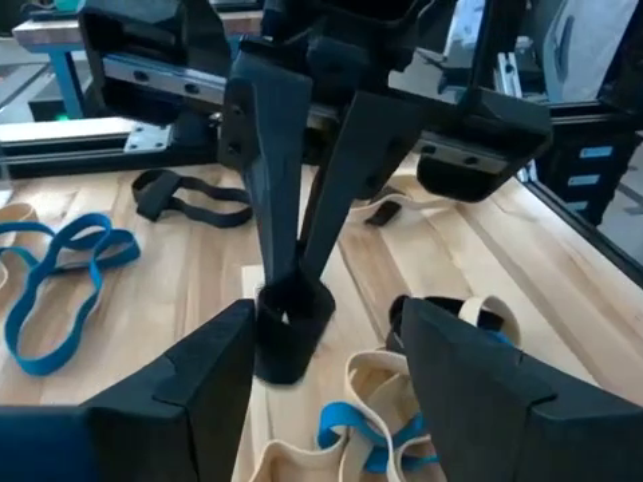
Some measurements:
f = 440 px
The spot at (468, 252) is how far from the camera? It's about 39.1 cm away.
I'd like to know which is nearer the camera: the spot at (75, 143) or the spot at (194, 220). Going with the spot at (194, 220).
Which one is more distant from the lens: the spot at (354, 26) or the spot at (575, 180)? The spot at (575, 180) lies farther out.
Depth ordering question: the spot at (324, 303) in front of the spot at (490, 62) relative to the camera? Yes
